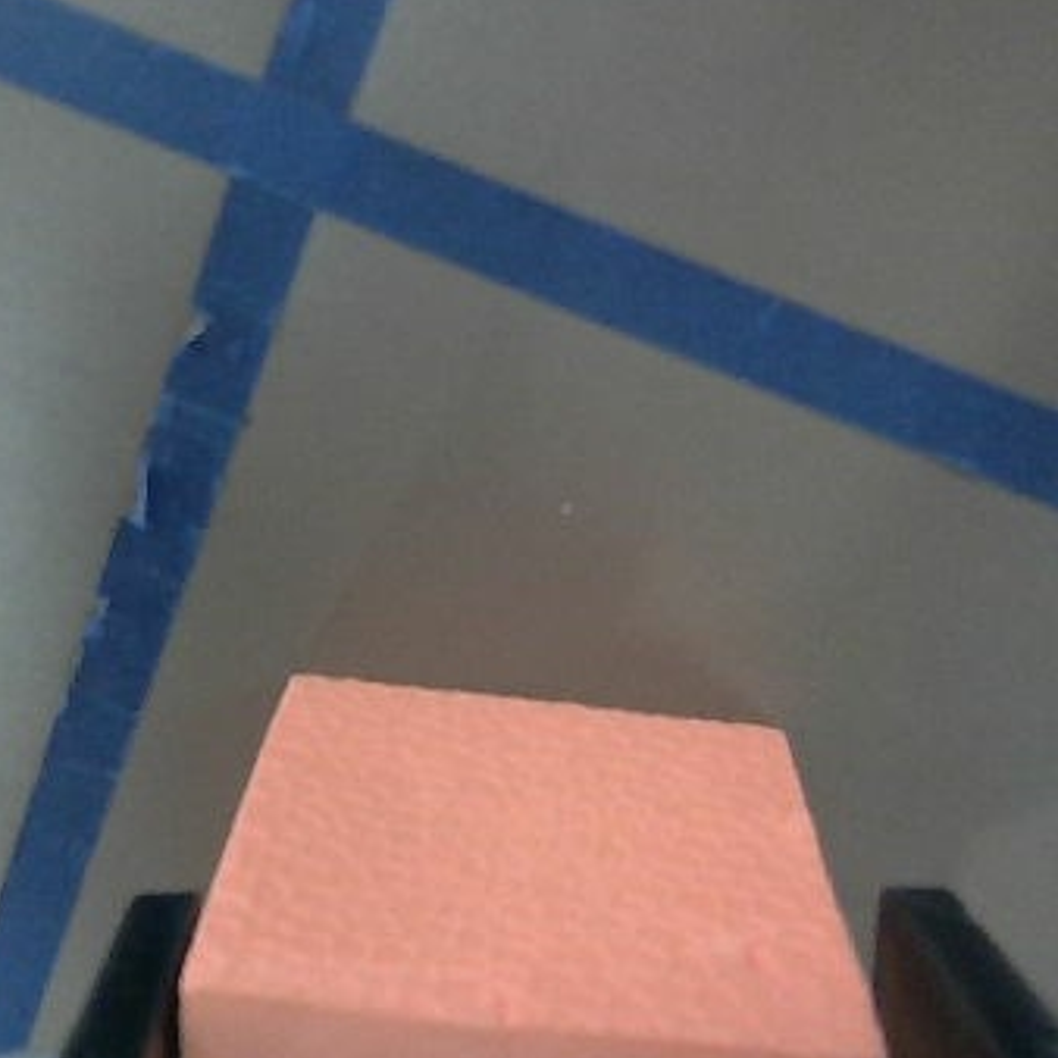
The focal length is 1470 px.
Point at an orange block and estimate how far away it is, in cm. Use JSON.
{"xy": [530, 1047], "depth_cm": 12.9}
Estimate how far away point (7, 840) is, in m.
0.191
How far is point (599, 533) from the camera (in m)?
0.168
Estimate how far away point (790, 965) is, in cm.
13.7
